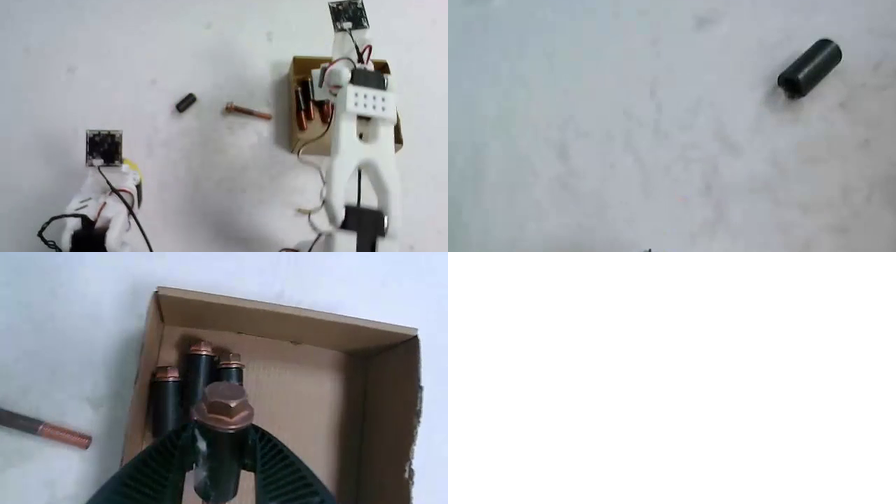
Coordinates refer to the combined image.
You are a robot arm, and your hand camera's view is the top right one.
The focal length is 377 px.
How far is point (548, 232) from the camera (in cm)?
17.8
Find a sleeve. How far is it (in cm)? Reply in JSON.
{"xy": [810, 67], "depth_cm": 19.5}
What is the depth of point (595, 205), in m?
0.183
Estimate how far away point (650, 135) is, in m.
0.199
